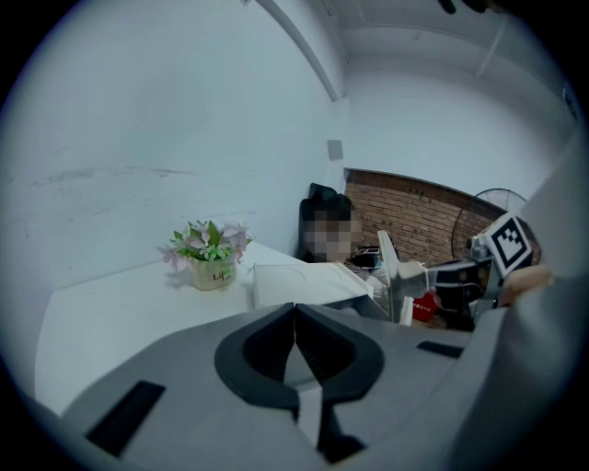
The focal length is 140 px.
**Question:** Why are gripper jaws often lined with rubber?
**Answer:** Rubber adds friction and some cushioning, so objects are less likely to slip or get damaged.

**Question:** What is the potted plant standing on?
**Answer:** It is standing on a plain white surface beside a wall.

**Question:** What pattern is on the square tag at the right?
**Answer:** It has a blocky black-and-white marker pattern.

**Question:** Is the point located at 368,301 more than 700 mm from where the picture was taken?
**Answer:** nope

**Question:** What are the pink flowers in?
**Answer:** A small pale pot

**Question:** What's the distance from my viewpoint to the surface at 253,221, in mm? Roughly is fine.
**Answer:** 714 mm

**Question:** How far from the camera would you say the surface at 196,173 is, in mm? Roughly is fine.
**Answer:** 401 mm

